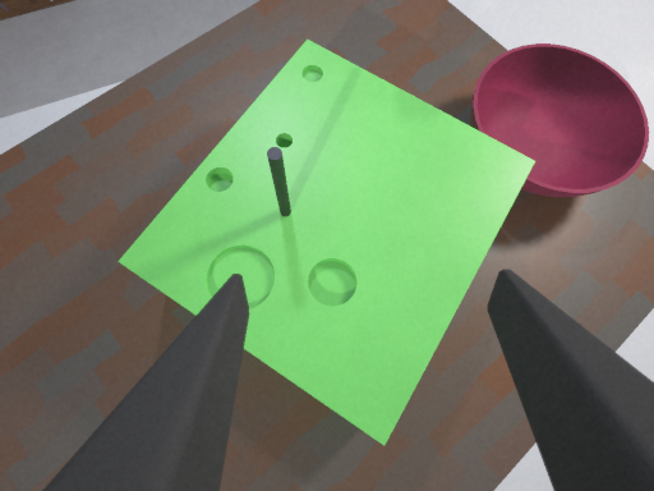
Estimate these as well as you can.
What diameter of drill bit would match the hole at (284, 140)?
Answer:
1.1 cm
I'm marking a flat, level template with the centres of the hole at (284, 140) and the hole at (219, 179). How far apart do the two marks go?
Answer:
4.8 cm
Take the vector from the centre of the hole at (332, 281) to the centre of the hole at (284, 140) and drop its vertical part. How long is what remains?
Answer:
9.6 cm
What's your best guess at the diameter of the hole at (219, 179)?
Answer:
1.7 cm
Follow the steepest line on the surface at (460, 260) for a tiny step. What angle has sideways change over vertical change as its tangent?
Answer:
90 degrees
